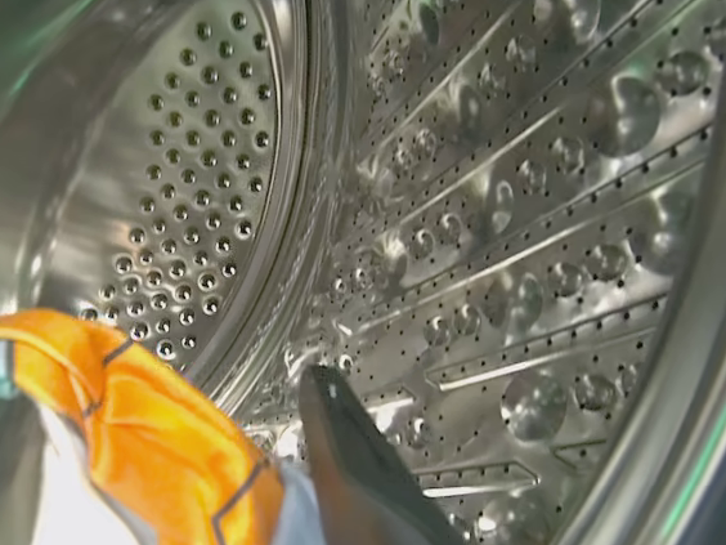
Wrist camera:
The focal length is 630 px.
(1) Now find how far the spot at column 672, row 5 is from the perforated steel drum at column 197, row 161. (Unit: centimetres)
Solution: 22.4
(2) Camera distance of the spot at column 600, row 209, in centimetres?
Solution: 26.1
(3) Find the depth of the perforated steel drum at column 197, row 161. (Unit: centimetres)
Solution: 34.9
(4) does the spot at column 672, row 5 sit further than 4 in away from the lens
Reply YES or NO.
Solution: YES
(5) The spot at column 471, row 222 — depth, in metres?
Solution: 0.306
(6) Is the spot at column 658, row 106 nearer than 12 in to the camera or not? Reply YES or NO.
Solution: YES
